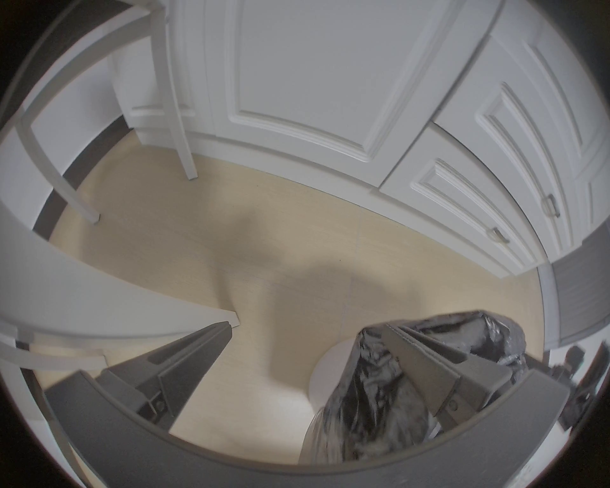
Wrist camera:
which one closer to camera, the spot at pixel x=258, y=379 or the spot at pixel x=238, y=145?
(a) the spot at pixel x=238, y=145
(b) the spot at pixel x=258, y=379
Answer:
b
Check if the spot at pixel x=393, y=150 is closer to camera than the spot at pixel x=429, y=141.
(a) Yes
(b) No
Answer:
b
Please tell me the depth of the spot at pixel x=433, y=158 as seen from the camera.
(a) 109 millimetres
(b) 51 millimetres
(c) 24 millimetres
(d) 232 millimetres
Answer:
d
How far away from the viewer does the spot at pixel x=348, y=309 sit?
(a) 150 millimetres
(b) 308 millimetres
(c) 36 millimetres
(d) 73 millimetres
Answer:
b
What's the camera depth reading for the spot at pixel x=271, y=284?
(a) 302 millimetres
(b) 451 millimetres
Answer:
a
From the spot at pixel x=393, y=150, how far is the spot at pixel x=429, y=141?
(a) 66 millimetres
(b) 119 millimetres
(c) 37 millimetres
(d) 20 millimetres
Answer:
a
